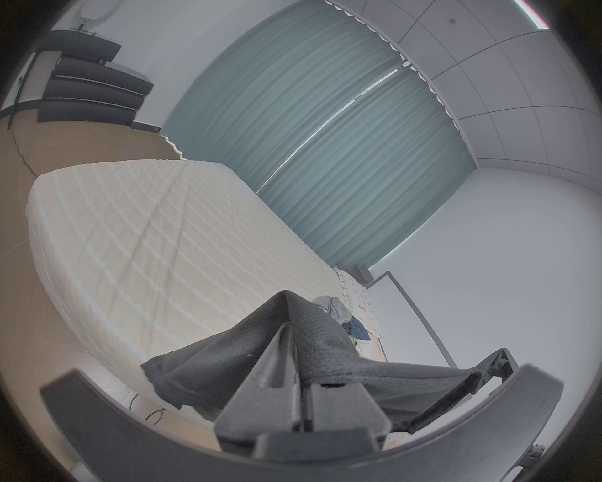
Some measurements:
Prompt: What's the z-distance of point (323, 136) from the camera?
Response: around 1.545 meters

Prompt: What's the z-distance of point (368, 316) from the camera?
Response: around 1.213 meters

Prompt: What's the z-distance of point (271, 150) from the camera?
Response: around 1.614 meters

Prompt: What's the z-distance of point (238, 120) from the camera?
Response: around 1.486 meters

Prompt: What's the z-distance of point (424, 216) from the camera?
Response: around 1.797 meters

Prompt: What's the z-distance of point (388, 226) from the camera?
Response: around 1.882 meters

